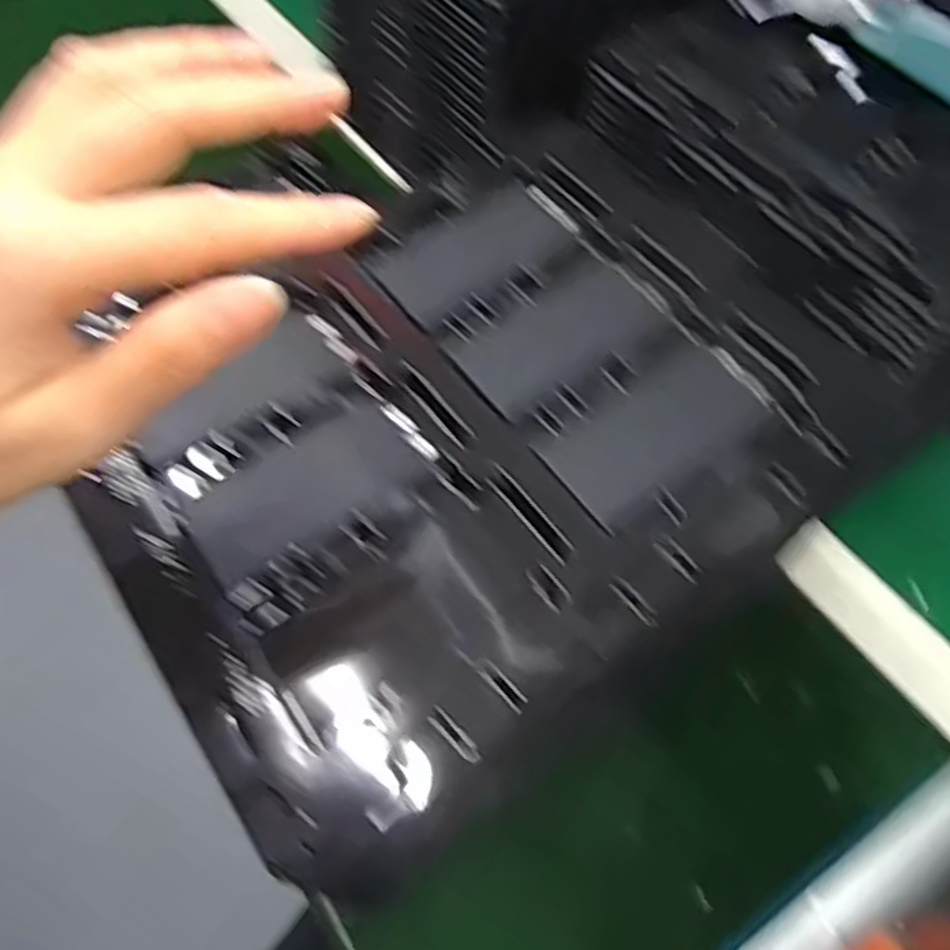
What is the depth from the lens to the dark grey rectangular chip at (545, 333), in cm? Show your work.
Opposite edges: (477, 388), (640, 286)
Real size parallel to the image plane ≈ 7.9 cm
Apparent size = √((640 − 477)² + (388 − 286)²) = 192 px
Focal length ≈ 800 px
Depth = focal length × real size ÷ apparent size = 800 × 7.9 ÷ 192 = 32.9 cm
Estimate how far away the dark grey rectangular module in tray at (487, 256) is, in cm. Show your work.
Opposite edges: (396, 302), (556, 206)
Real size parallel to the image plane ≈ 8.2 cm
Apparent size = √((556 − 396)² + (302 − 206)²) = 187 px
Depth = focal length × real size ÷ apparent size = 800 × 8.2 ÷ 187 = 35.1 cm
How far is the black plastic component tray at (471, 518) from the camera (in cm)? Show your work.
Opposite edges: (253, 839), (839, 342)
Real size parallel to the image plane ≈ 30.7 cm
Apparent size = √((839 − 253)² + (839 − 342)²) = 768 px
Depth = focal length × real size ÷ apparent size = 800 × 30.7 ÷ 768 = 32.0 cm
